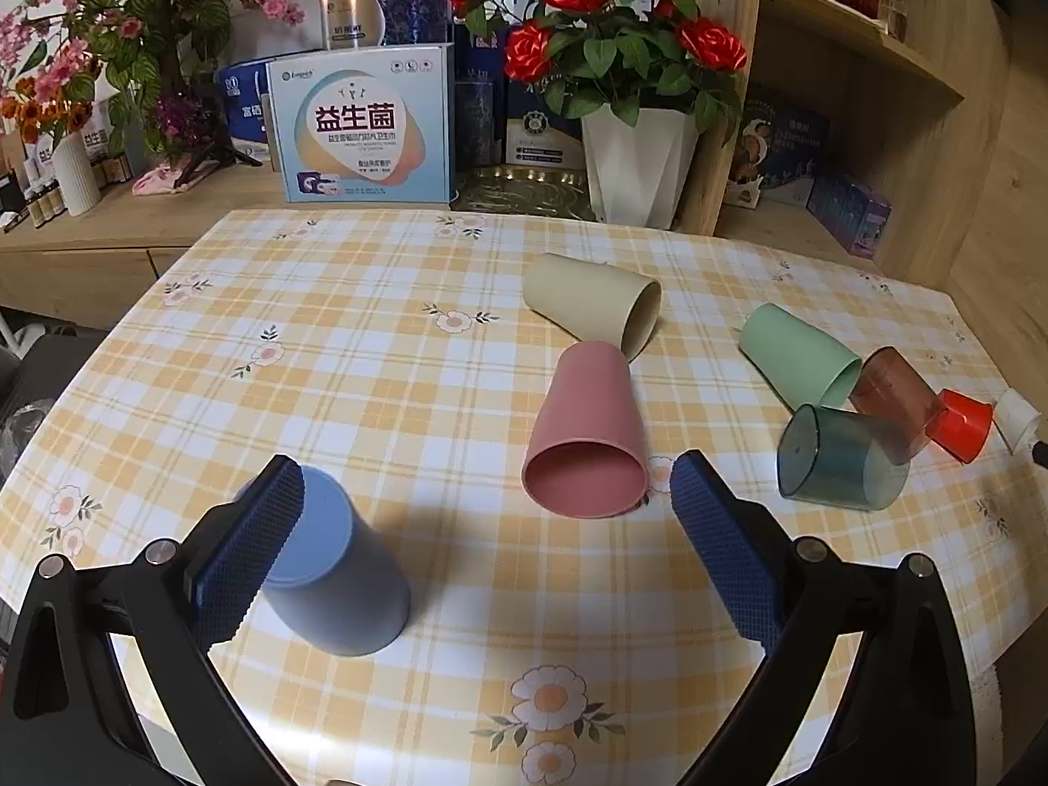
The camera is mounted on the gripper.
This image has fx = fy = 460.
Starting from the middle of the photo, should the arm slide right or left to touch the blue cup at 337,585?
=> left
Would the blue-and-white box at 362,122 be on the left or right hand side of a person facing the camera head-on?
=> right
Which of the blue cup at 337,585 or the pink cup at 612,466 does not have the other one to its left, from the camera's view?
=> the blue cup
